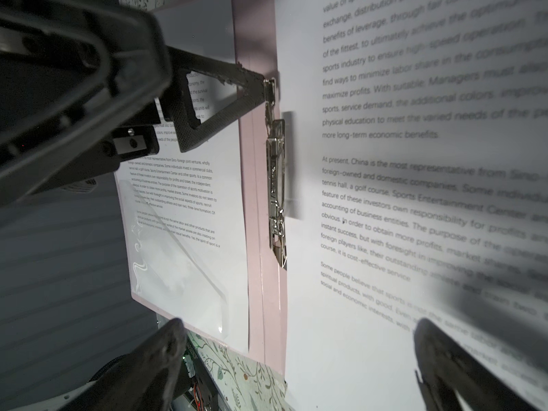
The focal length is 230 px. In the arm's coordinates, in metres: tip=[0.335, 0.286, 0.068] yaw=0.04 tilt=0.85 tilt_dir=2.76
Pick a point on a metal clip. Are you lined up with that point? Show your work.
Metal clip: at (274, 124)
Where the gripper would land if it went straight down: (370, 282)
Offset right in the picture: about -0.073 m
Offset up in the picture: about 0.089 m
Picture right, in the arm's axes = (cos(yaw), sin(yaw)) = (cos(0.04), sin(0.04)) = (0.999, 0.040)
Picture up, in the arm's axes = (-sin(yaw), cos(yaw)) = (-0.040, 0.999)
Move = offset right * picture right + offset up * picture up = -0.073 * (0.999, 0.040) + 0.089 * (-0.040, 0.999) = (-0.076, 0.086) m
New position = tip + move = (0.335, 0.286) + (-0.076, 0.086) = (0.259, 0.372) m
Distance to move = sqrt((-0.076)^2 + 0.086^2) = 0.115 m
Lined up (within 0.02 m)? 0.115 >= 0.02, so no
